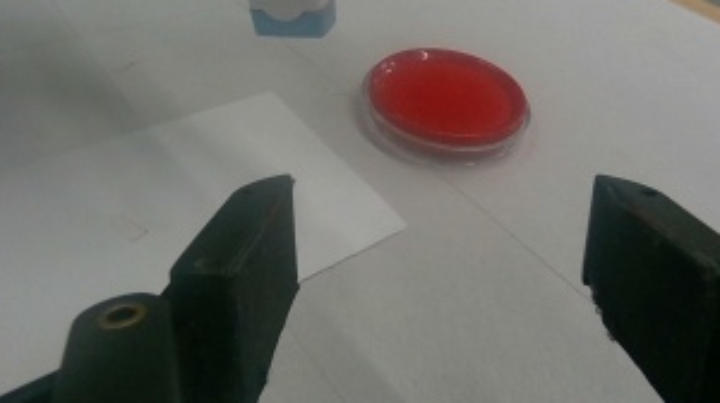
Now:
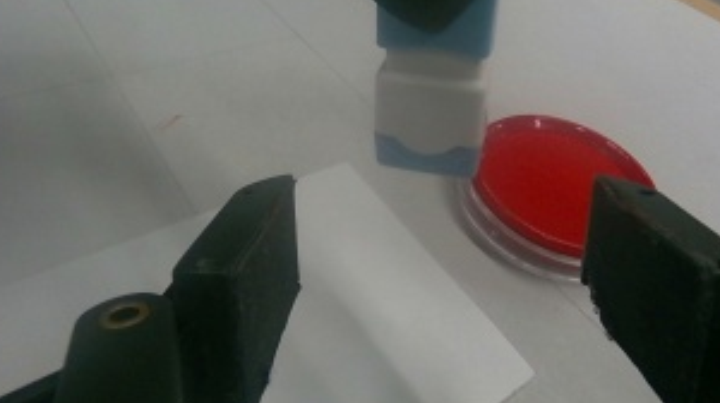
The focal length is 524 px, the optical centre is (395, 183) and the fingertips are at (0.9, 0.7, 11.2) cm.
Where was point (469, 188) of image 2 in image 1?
[366, 101]
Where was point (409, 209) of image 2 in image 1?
[319, 121]
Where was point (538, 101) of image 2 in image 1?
[431, 38]
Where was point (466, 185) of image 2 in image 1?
[366, 100]
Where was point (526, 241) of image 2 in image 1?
[413, 136]
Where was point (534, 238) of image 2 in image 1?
[414, 132]
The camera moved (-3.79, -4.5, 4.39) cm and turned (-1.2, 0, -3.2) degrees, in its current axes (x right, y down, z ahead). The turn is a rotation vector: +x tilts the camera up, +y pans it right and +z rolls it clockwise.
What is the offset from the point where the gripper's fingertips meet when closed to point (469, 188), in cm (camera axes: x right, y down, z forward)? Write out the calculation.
In image 1: (366, 101)
Lens distortion: small
With the camera's turn undone = (366, 101) rotated by (1.2, 0, 3.2) degrees = (371, 88)
Disparity in y = 88 - 188 = -100 px
Pixels from centre = 88 - 183 = -95 px
Depth = (focal length * move down - pixels from centre * move ahead) / disparity = (524 * (-4.5) - (-95) * 4.39) / (-100) = (-2358 - (-417.05)) / (-100) = -1940.95 / (-100) = 19.4 cm
Right of the camera = (x - centre x) * depth / focal length = (469 - 395) * 19.4 / 524 = 2.7 cm
Down from the camera = (y - centre y) * depth / focal length = (188 - 183) * 19.4 / 524 = 0.2 cm
Offset = (right, down, depth) - fingertips = (2.7, 0.2, 19.4) - (0.9, 0.7, 11.2) = (1.8, -0.5, 8.2) cm
If I closed now, would that point be between the fingertips? no
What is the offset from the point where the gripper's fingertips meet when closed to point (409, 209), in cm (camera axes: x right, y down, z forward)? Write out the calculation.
In image 1: (319, 121)
Lens distortion: small
With the camera's turn undone = (319, 121) rotated by (1.2, 0, 3.2) degrees = (323, 106)
Disparity in y = 106 - 209 = -103 px
Pixels from centre = 106 - 183 = -77 px
Depth = (focal length * move down - pixels from centre * move ahead) / disparity = (524 * (-4.5) - (-77) * 4.39) / (-103) = (-2358 - (-338.03)) / (-103) = -2019.97 / (-103) = 19.6 cm
Right of the camera = (x - centre x) * depth / focal length = (409 - 395) * 19.6 / 524 = 0.5 cm
Down from the camera = (y - centre y) * depth / focal length = (209 - 183) * 19.6 / 524 = 1.0 cm
Offset = (right, down, depth) - fingertips = (0.5, 1.0, 19.6) - (0.9, 0.7, 11.2) = (-0.4, 0.3, 8.4) cm
If I closed now, would that point be between the fingertips? no
